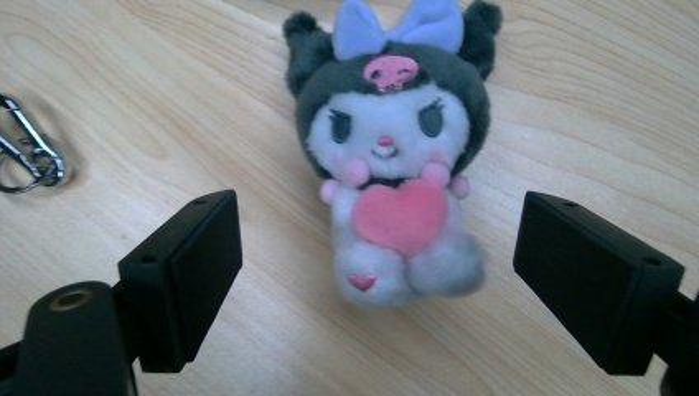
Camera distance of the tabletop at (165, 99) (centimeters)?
17.2 centimeters
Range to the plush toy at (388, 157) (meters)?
0.123 meters
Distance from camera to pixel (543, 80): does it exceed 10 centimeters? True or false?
True
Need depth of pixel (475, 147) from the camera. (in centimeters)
12.4 centimeters
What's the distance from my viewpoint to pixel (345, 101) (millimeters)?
127 millimeters
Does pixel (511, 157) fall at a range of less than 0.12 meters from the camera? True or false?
False
